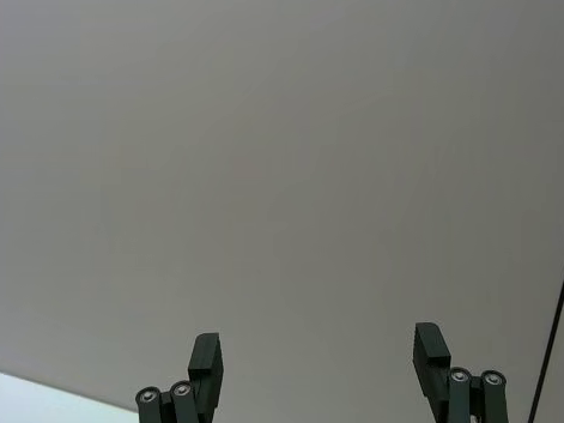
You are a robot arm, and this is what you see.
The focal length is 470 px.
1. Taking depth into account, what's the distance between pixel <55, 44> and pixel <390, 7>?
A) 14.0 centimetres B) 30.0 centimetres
B
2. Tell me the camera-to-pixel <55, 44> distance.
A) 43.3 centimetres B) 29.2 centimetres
A
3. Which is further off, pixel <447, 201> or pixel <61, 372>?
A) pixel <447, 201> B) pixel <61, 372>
B
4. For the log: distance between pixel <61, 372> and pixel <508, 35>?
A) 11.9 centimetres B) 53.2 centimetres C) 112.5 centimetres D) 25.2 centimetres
B
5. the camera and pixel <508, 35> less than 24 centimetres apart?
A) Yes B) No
B
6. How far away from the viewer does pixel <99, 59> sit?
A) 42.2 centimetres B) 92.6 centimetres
A
